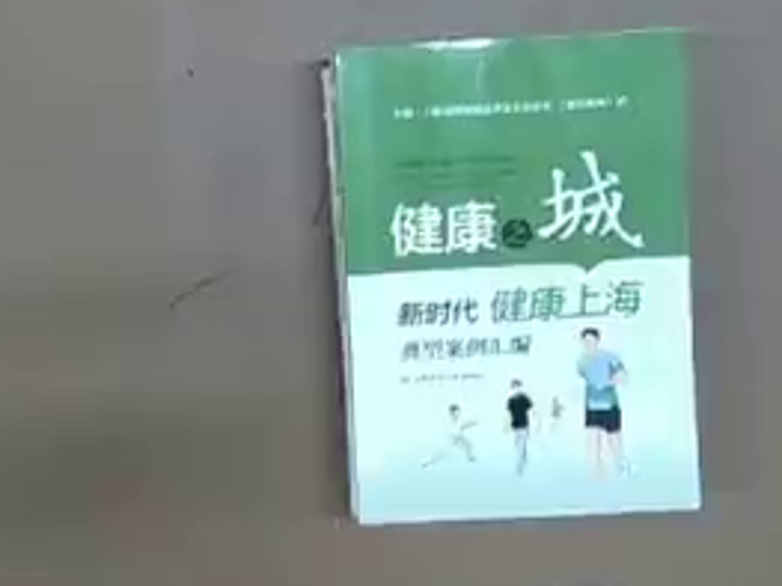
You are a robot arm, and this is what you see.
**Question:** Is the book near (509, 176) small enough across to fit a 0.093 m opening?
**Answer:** No

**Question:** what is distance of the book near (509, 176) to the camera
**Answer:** About 0.568 m

